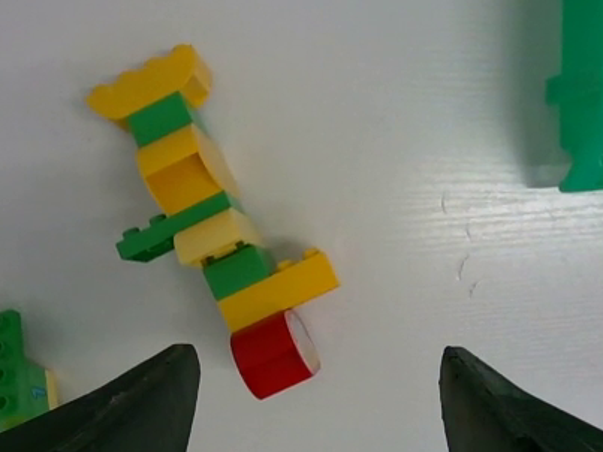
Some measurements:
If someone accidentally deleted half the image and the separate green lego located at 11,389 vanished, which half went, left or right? left
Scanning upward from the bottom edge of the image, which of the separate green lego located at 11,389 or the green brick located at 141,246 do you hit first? the separate green lego
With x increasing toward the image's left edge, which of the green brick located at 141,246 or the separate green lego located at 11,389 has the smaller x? the green brick
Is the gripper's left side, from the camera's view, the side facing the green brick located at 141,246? yes
